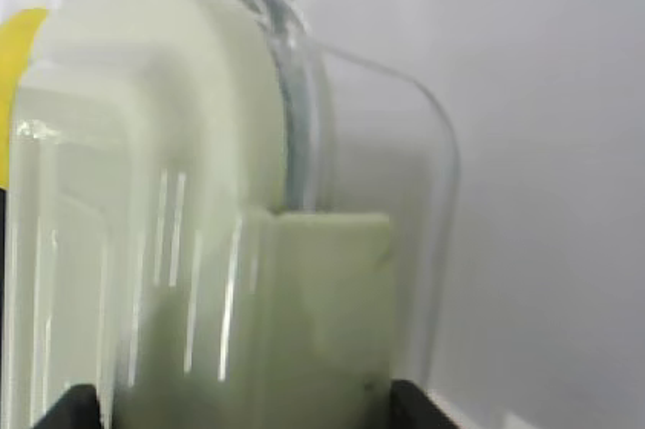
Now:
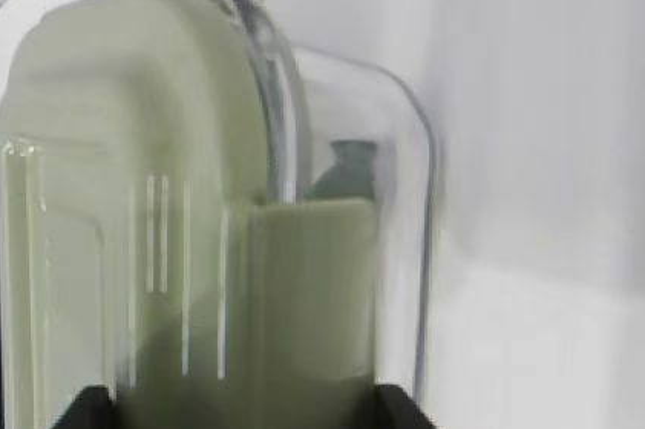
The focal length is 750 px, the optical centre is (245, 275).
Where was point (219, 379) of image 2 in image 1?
moved
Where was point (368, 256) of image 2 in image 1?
moved
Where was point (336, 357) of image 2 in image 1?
moved
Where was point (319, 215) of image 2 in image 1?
moved
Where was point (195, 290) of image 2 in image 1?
moved
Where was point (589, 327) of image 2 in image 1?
hidden
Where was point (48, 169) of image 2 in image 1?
moved
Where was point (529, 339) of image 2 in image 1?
hidden
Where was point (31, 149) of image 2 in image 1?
moved
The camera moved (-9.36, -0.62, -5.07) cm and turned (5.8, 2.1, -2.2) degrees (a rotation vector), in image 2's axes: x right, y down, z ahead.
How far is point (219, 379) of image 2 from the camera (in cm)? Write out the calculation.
Match in image 1: it moved, so can't triangulate
Depth ≈ 9.6 cm
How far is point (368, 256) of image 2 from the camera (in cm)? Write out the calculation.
Match in image 1: it moved, so can't triangulate
Depth ≈ 10.2 cm
